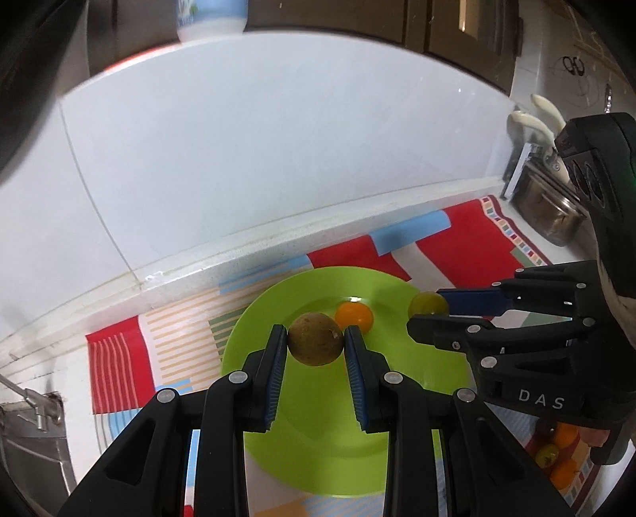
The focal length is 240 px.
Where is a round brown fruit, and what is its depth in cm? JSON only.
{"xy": [315, 338], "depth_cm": 10.4}
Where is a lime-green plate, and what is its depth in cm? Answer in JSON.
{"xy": [318, 457], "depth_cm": 14.4}
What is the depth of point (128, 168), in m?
0.136
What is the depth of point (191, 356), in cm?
20.3
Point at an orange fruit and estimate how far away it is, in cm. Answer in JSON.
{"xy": [353, 317], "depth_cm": 20.9}
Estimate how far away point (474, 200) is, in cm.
38.1
